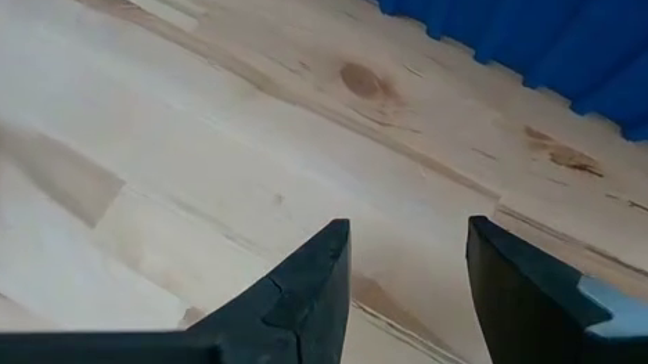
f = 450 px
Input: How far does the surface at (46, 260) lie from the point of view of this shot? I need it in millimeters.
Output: 263
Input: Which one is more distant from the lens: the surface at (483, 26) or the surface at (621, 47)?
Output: surface at (483, 26)
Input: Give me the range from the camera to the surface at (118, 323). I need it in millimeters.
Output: 252
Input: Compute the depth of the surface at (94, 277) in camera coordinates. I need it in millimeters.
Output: 258
